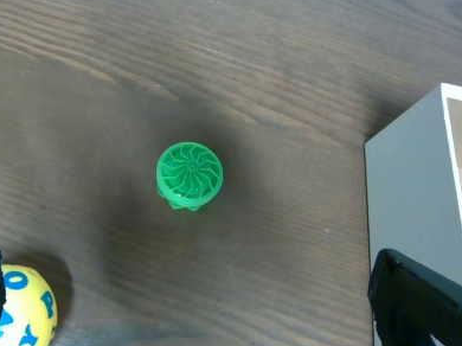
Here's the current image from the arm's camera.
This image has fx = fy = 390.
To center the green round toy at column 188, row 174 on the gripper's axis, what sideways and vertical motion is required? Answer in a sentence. To line the gripper up with the green round toy at column 188, row 174 in its own frame, it should move 0.5 cm to the right and 8.5 cm down.
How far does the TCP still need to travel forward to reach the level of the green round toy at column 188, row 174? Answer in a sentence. Along the tool axis, the green round toy at column 188, row 174 sits beyond the tool tip by 18.0 cm.
